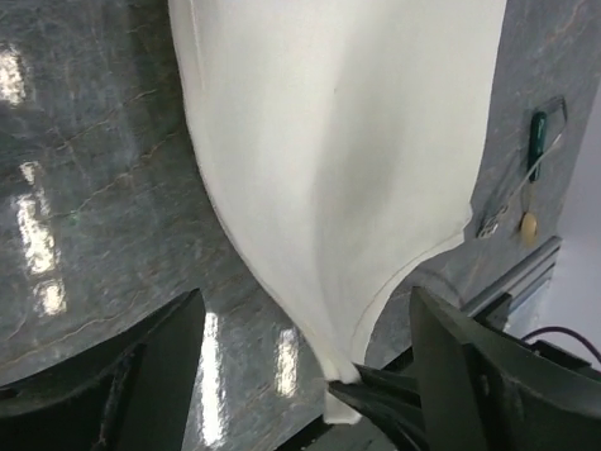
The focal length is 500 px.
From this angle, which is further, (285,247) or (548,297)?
(548,297)

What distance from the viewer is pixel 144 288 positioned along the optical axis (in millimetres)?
222

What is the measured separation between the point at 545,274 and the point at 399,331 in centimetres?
44.7

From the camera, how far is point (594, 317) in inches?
30.36

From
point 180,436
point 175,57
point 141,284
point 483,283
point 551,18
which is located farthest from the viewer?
point 483,283

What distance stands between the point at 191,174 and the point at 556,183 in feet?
1.909

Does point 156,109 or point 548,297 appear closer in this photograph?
point 156,109

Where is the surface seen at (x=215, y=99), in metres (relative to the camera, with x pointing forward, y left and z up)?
(0.197, 0.033, 0.049)

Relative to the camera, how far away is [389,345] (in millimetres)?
433

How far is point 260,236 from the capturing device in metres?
0.248

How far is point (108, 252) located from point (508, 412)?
0.559ft

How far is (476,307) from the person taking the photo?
0.576m

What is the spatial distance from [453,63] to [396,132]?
61 millimetres

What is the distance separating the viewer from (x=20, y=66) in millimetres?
159

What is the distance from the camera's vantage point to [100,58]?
0.176 m

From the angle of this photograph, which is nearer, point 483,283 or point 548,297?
point 483,283

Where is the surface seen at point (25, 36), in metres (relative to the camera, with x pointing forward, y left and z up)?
(0.158, 0.086, 0.059)

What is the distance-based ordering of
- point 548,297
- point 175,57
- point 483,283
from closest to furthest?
point 175,57 < point 483,283 < point 548,297

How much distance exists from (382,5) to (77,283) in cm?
18.9

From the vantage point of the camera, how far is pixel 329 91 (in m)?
0.244

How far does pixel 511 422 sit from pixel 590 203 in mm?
762

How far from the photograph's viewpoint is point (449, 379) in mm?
107

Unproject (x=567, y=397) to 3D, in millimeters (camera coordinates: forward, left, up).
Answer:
(73, -40, -26)
